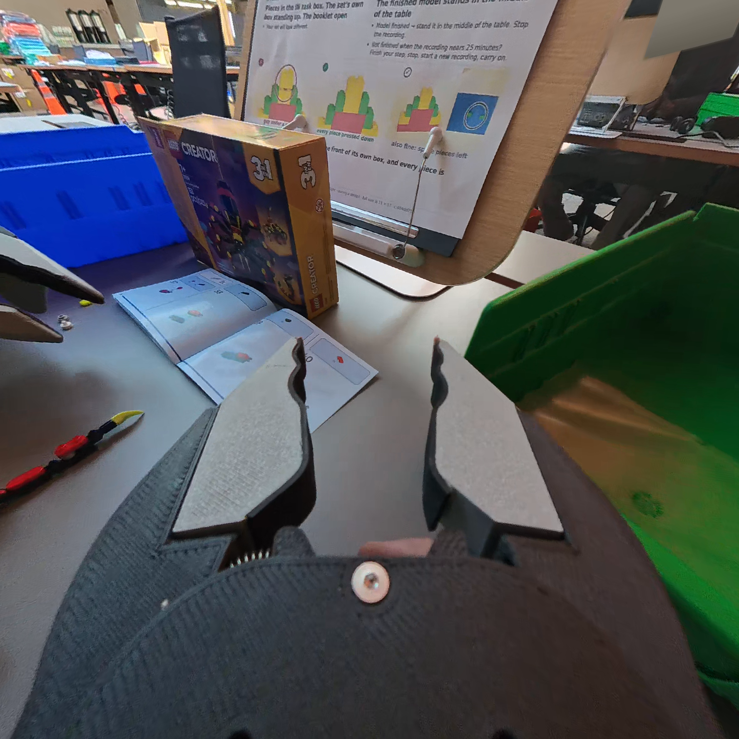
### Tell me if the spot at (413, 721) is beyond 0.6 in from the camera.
yes

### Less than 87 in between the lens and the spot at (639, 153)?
yes

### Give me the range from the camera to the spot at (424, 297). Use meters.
Depth: 0.336 m.

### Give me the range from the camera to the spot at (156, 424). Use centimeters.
The spot at (156, 424) sits about 21.5 cm away.

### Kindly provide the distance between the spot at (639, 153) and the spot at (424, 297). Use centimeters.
Around 142.1 cm.

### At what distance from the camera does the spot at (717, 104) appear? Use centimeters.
I'd say 119.9 cm.

